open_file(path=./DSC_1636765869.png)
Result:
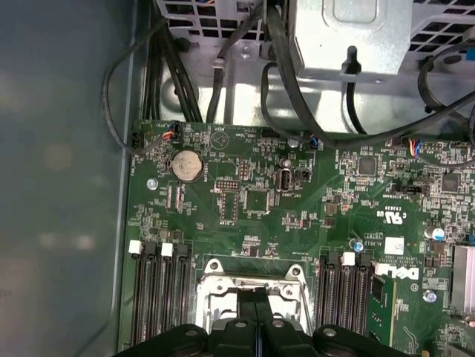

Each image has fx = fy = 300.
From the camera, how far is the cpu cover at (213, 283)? 7.7 inches.
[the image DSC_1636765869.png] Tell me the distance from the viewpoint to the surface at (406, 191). 7.8 inches.
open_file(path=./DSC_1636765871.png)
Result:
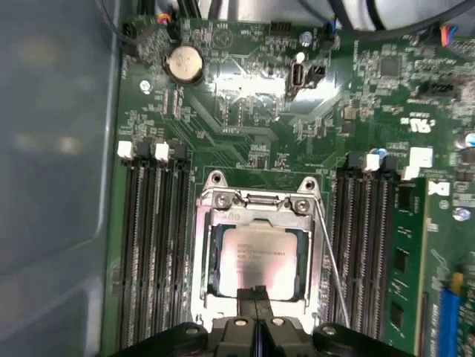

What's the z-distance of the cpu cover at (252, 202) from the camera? 6.7 inches.
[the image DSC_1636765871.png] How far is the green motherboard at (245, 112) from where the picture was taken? 7.0 inches.
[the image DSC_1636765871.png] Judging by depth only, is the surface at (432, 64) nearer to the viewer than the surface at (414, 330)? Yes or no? No.
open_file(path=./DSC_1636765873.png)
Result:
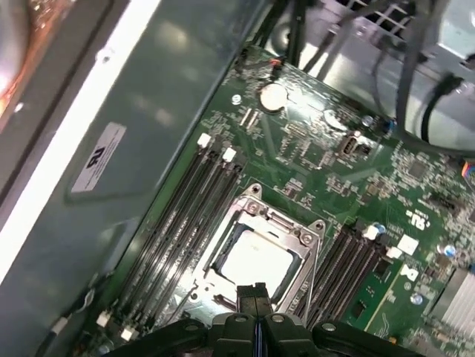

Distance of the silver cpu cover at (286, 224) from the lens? 8.6 inches.
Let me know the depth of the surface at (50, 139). 2.9 inches.
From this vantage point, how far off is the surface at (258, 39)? 9.3 inches.
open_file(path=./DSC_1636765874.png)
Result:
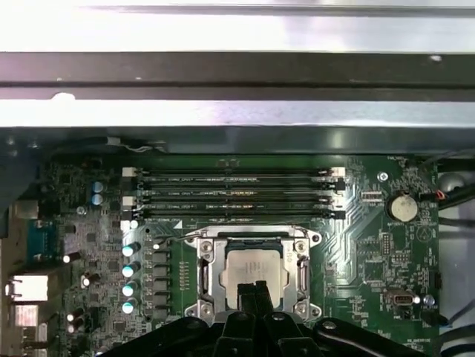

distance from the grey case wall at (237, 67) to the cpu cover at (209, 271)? 6.7 inches.
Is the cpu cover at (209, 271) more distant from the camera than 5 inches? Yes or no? Yes.
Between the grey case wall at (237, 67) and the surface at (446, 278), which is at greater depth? The surface at (446, 278).
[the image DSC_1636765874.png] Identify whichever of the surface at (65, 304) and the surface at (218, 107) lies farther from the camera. The surface at (65, 304).
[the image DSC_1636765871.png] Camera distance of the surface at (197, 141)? 7.0 inches.
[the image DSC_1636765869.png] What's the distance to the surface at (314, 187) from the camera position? 7.9 inches.
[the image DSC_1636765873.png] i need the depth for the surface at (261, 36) 9.4 inches.
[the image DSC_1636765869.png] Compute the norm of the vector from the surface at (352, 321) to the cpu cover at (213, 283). 3.8 inches.
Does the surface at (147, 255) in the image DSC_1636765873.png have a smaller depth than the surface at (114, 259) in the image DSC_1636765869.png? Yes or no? No.
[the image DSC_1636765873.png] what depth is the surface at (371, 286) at 8.1 inches.
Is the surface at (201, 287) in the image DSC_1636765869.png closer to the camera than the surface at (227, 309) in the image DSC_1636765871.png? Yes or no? No.
